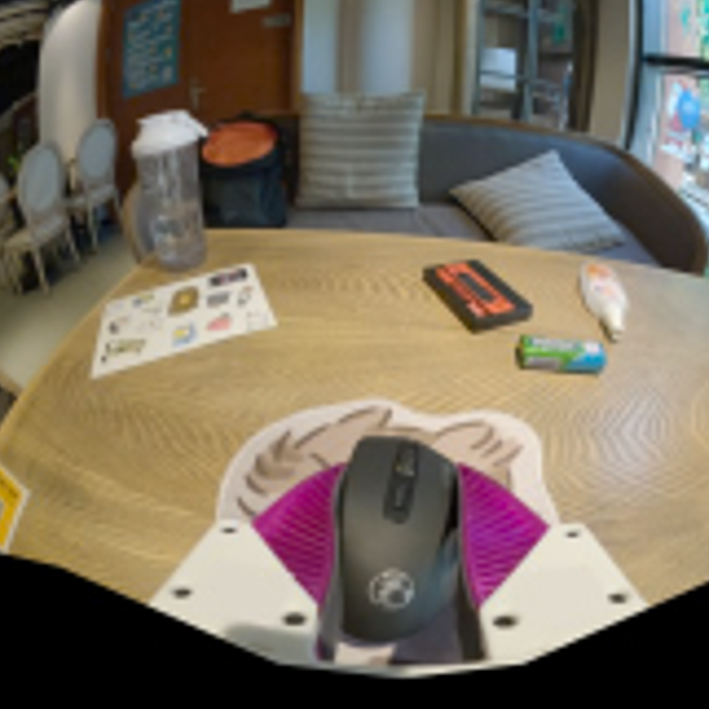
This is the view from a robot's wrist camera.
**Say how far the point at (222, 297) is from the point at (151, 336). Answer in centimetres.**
10.1

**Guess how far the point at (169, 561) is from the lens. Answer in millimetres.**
207

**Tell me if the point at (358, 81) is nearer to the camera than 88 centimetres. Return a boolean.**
False

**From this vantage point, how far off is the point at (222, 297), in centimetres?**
44.7

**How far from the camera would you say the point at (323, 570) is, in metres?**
0.091

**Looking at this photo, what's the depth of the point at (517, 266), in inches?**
19.3

